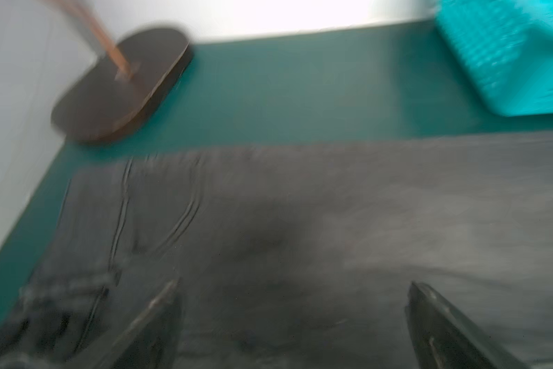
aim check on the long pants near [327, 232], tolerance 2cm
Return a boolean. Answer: false
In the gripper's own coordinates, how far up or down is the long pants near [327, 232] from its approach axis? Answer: down by 4.6cm
